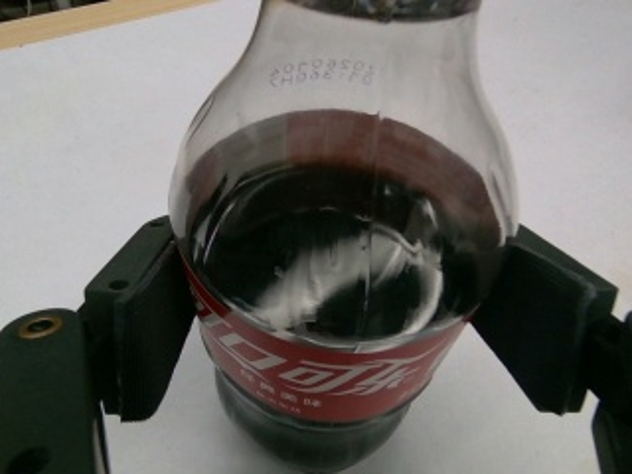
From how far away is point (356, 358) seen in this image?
0.239 ft

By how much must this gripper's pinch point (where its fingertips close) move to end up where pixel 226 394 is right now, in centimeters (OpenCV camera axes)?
(-3.0, 3.6, 0.5)

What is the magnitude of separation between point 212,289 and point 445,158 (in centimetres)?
4.6

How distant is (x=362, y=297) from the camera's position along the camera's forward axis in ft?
0.237

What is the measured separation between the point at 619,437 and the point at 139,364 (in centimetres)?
8.1

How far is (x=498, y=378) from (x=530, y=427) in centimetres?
1.9

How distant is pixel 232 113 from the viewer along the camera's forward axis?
7.5 centimetres

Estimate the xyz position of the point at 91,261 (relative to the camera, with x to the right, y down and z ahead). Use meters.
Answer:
(-0.098, 0.011, 0.183)

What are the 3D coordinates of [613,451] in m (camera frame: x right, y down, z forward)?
(0.048, 0.035, 0.070)

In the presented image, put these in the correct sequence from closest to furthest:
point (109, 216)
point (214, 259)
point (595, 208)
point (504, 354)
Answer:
1. point (214, 259)
2. point (504, 354)
3. point (109, 216)
4. point (595, 208)

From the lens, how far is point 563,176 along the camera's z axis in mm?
240

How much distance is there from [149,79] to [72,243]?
138mm

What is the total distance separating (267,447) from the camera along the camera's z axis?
0.115 meters

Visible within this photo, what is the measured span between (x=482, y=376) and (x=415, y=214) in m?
0.116

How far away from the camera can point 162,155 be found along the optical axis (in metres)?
0.231

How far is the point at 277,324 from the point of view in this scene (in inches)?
2.84

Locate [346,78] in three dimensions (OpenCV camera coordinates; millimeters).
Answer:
(5, -25, 66)

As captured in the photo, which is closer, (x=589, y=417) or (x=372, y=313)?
(x=372, y=313)

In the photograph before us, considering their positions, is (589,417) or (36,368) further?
(589,417)

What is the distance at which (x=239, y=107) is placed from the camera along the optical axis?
0.241 ft

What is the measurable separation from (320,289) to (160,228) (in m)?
0.044

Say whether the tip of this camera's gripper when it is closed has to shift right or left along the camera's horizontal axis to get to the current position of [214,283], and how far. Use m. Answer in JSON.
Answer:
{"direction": "left", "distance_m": 0.023}

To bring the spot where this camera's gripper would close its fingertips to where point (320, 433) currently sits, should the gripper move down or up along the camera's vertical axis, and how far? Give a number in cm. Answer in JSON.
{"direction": "down", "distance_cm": 3.6}

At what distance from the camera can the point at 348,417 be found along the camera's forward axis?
0.089 m

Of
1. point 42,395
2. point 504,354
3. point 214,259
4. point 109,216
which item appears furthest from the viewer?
point 109,216

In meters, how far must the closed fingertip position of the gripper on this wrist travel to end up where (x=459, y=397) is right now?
0.082

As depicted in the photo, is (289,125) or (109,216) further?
(109,216)
